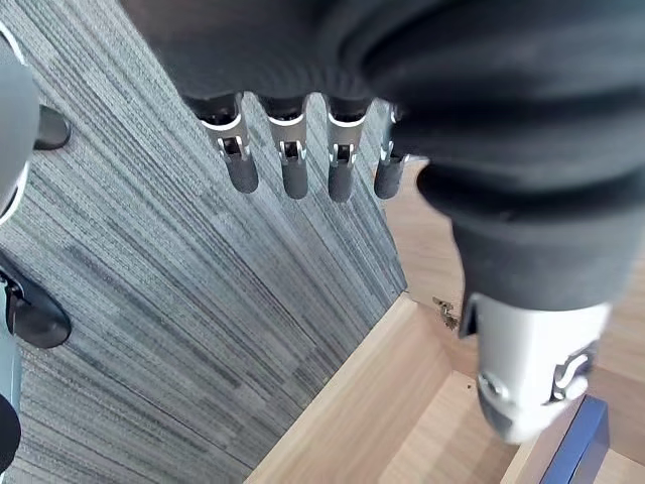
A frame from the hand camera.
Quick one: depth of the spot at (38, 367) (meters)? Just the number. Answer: 0.484
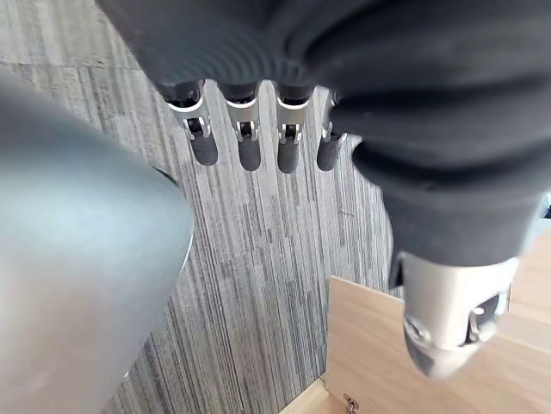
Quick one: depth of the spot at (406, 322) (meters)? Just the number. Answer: 0.084
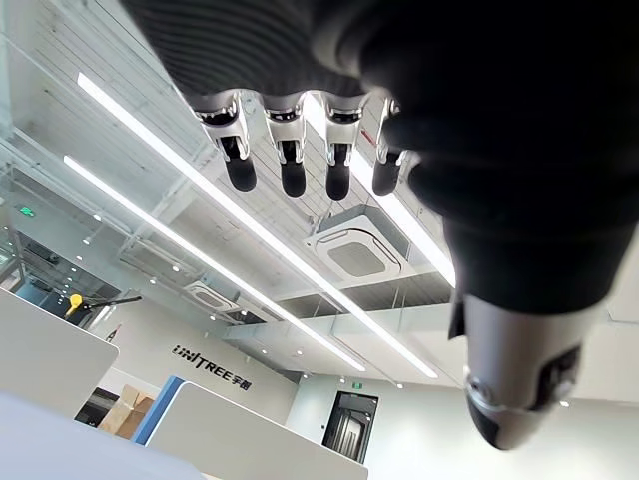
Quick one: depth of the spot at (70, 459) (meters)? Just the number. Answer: 0.200
